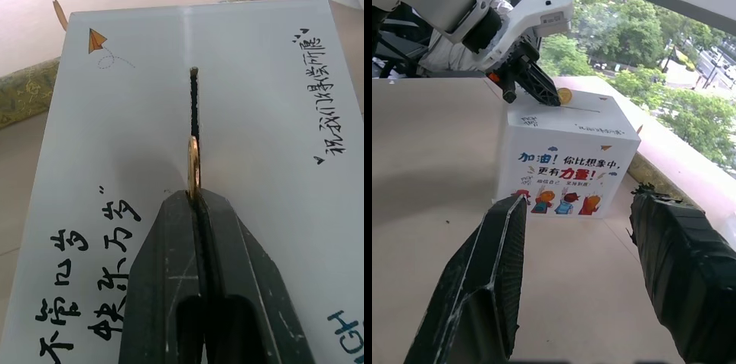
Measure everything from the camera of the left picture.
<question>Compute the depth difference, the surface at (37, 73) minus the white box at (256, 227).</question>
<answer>approx. 161 millimeters</answer>
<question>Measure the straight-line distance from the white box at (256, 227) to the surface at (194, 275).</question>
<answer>approx. 45 millimeters</answer>
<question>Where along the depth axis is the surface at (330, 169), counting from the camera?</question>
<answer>approx. 108 millimeters</answer>
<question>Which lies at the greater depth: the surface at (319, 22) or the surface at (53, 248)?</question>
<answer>the surface at (319, 22)</answer>
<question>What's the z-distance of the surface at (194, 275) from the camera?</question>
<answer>approx. 61 millimeters</answer>
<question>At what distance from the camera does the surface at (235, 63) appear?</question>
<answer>approx. 127 millimeters</answer>
